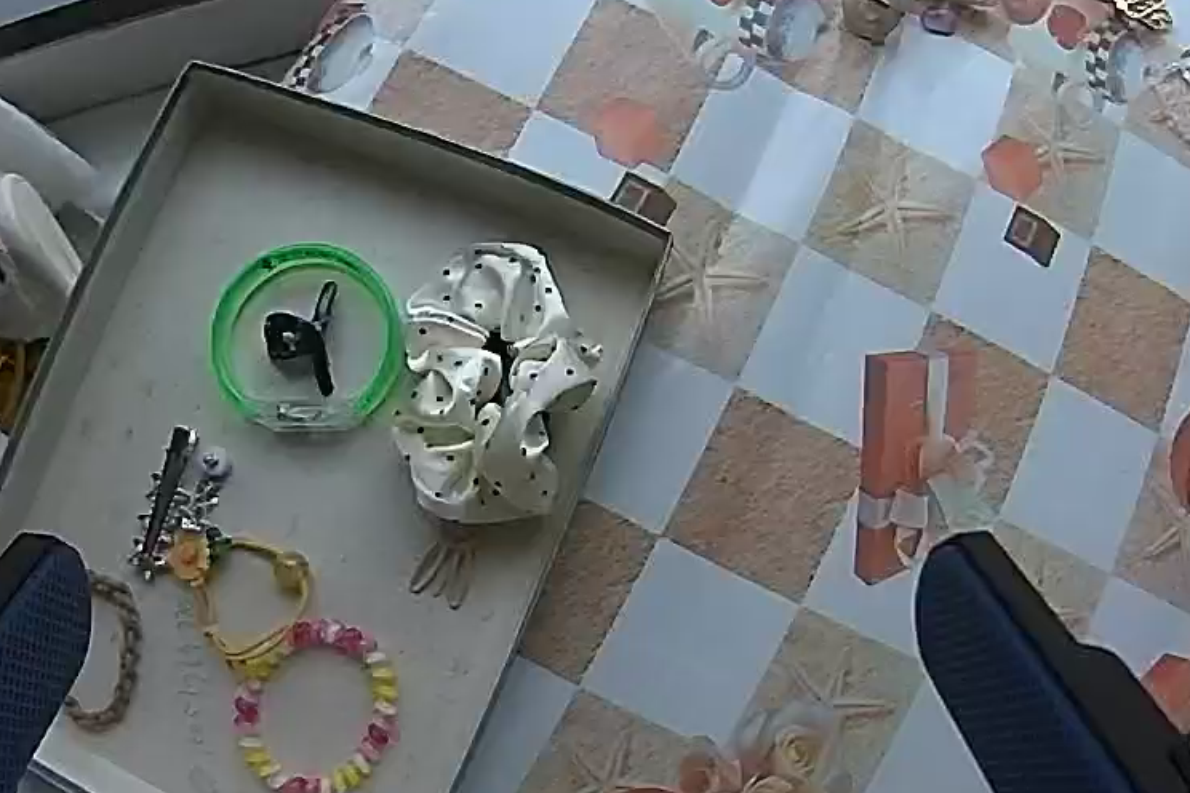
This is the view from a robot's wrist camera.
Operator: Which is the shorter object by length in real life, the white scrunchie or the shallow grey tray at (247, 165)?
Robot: white scrunchie
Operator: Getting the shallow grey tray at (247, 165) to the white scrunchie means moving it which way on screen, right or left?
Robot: right
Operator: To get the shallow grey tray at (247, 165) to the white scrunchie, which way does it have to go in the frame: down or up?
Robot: down
